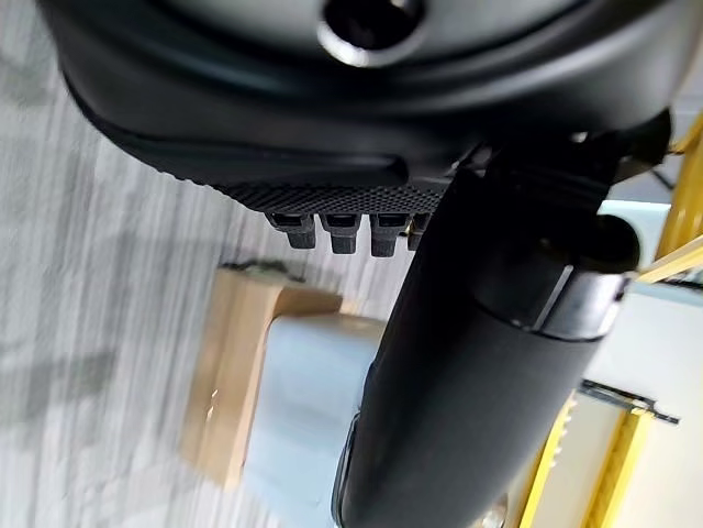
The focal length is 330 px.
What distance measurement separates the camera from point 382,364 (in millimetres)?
65

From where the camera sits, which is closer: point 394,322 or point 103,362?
point 394,322

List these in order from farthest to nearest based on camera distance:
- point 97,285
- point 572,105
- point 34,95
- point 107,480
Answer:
point 107,480 → point 97,285 → point 34,95 → point 572,105

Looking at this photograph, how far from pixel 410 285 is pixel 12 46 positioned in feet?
2.281

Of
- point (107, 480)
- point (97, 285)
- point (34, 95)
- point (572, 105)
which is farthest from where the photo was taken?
point (107, 480)

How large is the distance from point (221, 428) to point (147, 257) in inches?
15.56

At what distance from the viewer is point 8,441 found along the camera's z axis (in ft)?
1.749

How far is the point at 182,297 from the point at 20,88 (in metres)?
0.429

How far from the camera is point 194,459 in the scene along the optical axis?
2.516 feet

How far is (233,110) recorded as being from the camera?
49 millimetres

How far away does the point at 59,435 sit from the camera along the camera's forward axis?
599 millimetres

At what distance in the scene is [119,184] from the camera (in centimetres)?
58.9

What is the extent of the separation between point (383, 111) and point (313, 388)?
0.645 meters

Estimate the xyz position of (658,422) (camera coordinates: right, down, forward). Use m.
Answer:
(1.511, 0.749, 1.711)

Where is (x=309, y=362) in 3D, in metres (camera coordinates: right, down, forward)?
(-0.112, 0.165, 0.649)

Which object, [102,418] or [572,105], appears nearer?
[572,105]

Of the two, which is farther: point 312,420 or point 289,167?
point 312,420

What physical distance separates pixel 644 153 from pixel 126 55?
0.241ft

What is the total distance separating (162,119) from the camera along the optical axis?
5.2 cm

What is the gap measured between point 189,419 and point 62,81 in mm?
688

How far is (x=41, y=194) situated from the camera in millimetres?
504

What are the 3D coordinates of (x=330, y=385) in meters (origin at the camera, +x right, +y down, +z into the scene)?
(-0.068, 0.199, 0.616)

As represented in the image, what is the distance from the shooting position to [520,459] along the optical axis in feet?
0.199
